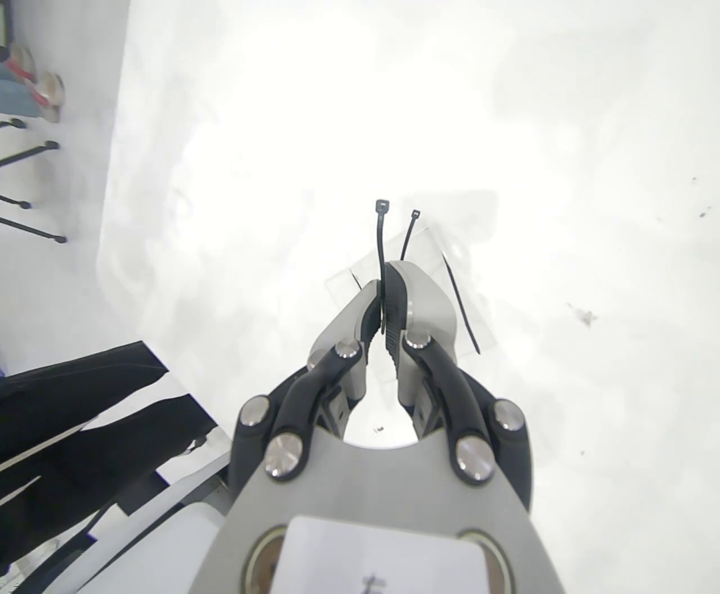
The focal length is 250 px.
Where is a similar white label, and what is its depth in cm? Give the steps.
Position in the image: (387, 556)
Edge pixels: (280, 555), (485, 555)
Span in the image = 485 - 280 = 205 px
Actual span: about 3.6 cm
Depth = focal length * actual span / span in the image = 250 * 3.6 / 205 = 4.4 cm
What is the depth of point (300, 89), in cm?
21.0
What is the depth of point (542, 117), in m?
0.156
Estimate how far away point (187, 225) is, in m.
0.292
